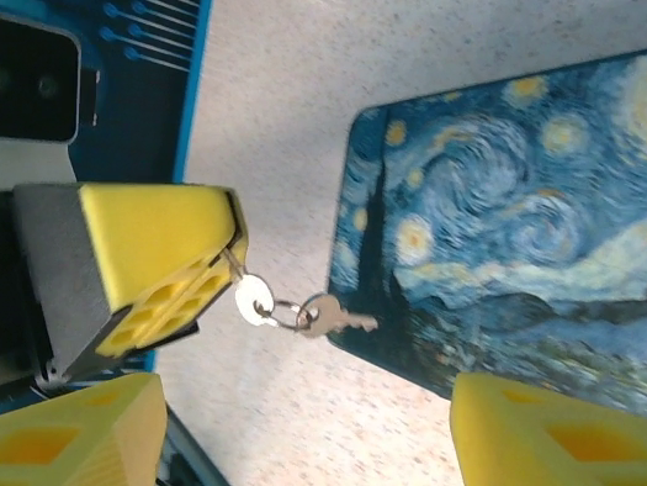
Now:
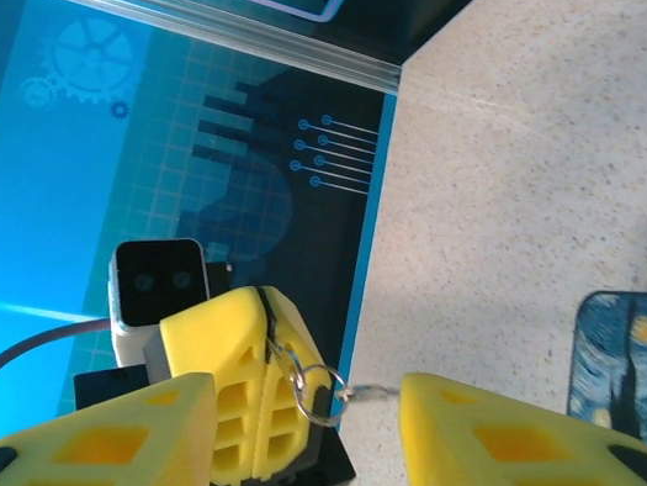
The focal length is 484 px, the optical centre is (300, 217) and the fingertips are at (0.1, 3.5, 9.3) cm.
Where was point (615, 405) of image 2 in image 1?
[371, 202]
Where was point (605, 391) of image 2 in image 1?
[365, 193]
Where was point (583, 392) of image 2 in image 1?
[349, 199]
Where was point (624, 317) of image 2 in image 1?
[382, 126]
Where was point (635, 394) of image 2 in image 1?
[384, 188]
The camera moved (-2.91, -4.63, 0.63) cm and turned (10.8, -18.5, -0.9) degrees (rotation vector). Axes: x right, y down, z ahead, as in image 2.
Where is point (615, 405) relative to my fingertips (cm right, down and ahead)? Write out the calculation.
Same point in image 1: (371, 202)
Lens distortion: small
Without the rotation = (371, 202) rotated by (-10.8, 18.5, 0.9) degrees = (547, 301)
Shift in y = 301 - 405 = -104 px
Pixels from centre = 301 - 217 = 84 px
Depth = (focal length · move down - pixels from centre · move ahead) / shift = (484 · (-4.63) - 84 · 0.63) / (-104) = (-2240.92 - 52.92) / (-104) = -2293.84 / (-104) = 22.1 cm
Right of the camera ≈ 14.6 cm
Down from the camera ≈ 8.7 cm
From the fingertips = (right, down, depth) - fingertips = (14.6, 8.7, 22.1) - (0.1, 3.5, 9.3) = (14.5, 5.2, 12.8) cm
Would closing now pinch that exact spot? no
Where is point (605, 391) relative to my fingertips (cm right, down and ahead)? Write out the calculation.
Same point in image 1: (365, 193)
Lens distortion: small
Without the rotation = (365, 193) rotated by (-10.8, 18.5, 0.9) degrees = (539, 290)
Shift in y = 290 - 391 = -101 px
Pixels from centre = 290 - 217 = 73 px
Depth = (focal length · move down - pixels from centre · move ahead) / shift = (484 · (-4.63) - 73 · 0.63) / (-101) = (-2240.92 - 45.99) / (-101) = -2286.91 / (-101) = 22.6 cm
Right of the camera ≈ 14.4 cm
Down from the camera ≈ 8.3 cm
From the fingertips = (right, down, depth) - fingertips = (14.4, 8.3, 22.6) - (0.1, 3.5, 9.3) = (14.3, 4.8, 13.3) cm
Would closing now pinch that exact spot? no
